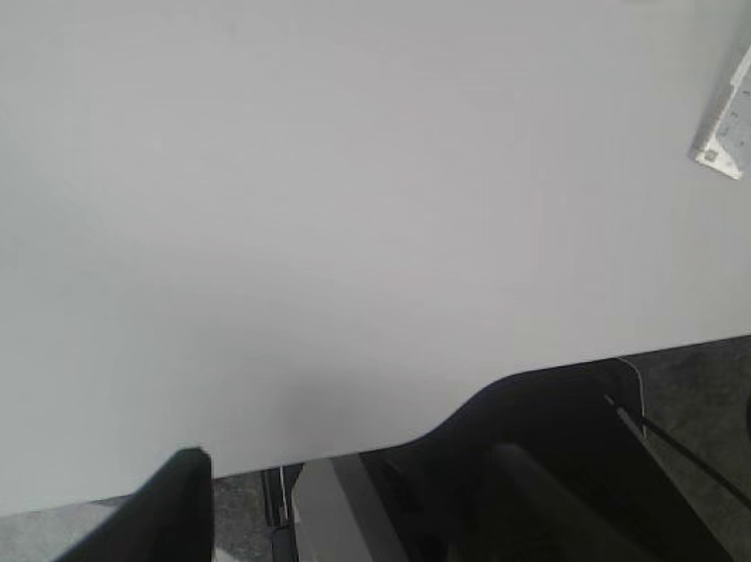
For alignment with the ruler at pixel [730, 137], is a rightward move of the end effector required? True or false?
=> true
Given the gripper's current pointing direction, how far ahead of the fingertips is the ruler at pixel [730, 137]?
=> 23.6 cm along the approach axis.
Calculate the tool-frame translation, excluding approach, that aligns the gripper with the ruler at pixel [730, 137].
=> The gripper should go 18.2 cm right and 3.3 cm up.
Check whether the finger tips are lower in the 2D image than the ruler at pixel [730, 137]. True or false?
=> True.
